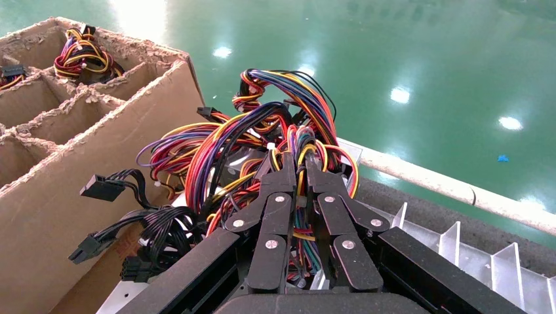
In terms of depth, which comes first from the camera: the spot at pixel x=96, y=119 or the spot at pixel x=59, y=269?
the spot at pixel x=59, y=269

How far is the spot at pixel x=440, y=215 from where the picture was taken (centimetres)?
43.8 centimetres

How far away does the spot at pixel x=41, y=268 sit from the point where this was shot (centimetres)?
27.3 centimetres

